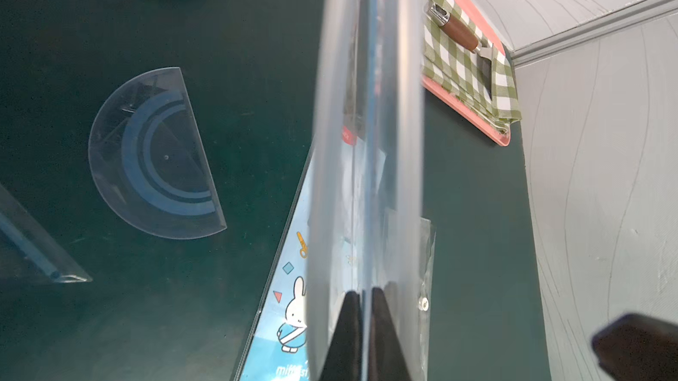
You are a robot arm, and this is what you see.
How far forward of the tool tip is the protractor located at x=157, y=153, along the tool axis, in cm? 9.4 centimetres more.
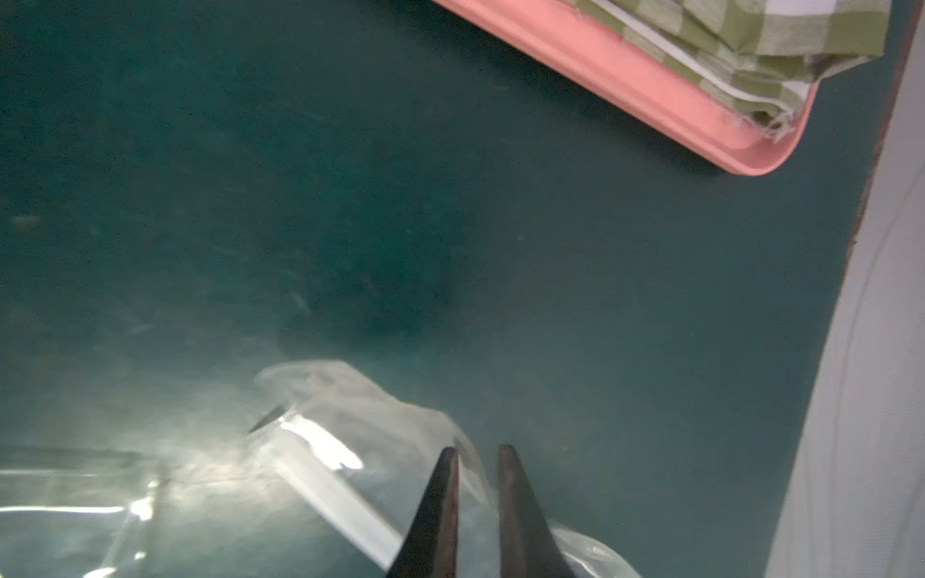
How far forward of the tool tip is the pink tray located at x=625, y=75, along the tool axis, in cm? 9.5 centimetres more.
